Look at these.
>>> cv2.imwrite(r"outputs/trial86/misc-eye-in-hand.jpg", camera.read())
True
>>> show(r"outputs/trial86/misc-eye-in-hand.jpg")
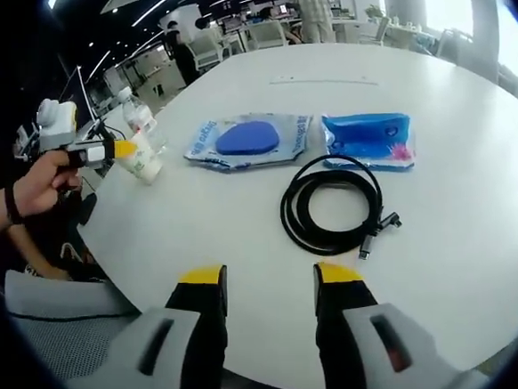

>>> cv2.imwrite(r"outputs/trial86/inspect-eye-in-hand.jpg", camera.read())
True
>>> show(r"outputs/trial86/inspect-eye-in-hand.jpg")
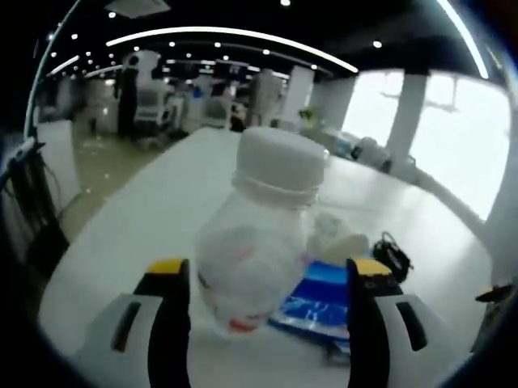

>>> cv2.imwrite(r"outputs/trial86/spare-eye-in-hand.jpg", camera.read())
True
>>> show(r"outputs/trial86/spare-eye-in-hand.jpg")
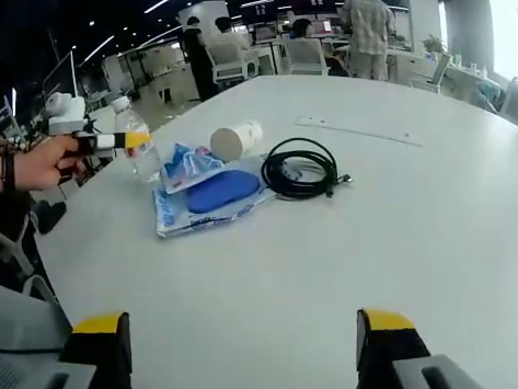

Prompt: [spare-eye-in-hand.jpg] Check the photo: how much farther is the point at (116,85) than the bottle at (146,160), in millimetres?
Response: 4082mm

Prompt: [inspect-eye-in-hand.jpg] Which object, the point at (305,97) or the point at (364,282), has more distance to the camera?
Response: the point at (305,97)

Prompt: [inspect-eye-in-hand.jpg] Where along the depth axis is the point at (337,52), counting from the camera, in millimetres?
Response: 3207mm

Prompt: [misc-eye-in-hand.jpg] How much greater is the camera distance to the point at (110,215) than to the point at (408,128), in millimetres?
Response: 129mm

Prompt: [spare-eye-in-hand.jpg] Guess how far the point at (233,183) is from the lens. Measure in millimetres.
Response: 341mm

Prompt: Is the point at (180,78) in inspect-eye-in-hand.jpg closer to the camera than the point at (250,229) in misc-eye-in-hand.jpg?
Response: no

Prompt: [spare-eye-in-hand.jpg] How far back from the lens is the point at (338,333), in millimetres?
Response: 164mm

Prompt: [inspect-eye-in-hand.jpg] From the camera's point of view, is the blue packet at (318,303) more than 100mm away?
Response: yes

